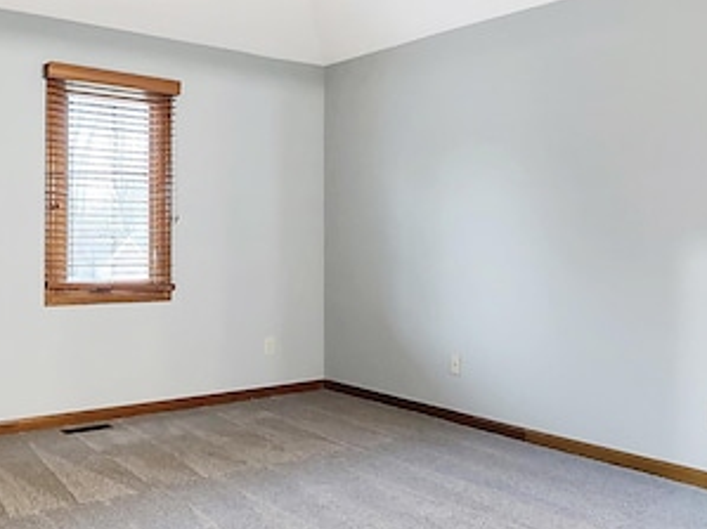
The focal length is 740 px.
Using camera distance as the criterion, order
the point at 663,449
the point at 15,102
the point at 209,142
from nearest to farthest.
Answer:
the point at 663,449 < the point at 15,102 < the point at 209,142

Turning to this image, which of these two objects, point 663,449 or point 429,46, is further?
point 429,46

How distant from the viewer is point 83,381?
15.2ft

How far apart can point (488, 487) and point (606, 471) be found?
0.68 metres

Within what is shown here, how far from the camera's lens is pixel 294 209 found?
554cm

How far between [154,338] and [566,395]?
2.63 m

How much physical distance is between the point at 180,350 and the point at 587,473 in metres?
2.72

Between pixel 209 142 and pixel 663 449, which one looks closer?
pixel 663 449

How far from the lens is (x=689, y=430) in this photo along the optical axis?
3518 millimetres

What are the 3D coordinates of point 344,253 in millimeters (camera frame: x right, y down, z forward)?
(-65, -83, 5505)

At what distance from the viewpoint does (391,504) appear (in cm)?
325

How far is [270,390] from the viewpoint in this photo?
5.42 m

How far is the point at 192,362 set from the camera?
5076 mm

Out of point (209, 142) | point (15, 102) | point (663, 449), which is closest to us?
point (663, 449)

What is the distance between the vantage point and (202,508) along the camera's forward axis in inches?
125

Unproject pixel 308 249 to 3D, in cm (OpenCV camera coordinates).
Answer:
(-34, -12, 561)

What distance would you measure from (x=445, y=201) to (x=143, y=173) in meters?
2.00

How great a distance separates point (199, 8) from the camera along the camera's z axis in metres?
4.69

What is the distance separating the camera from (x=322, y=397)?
17.6 ft

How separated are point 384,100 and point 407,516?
298 cm

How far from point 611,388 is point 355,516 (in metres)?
1.55

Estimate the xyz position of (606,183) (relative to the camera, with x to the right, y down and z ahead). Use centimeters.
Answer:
(132, -43, 381)
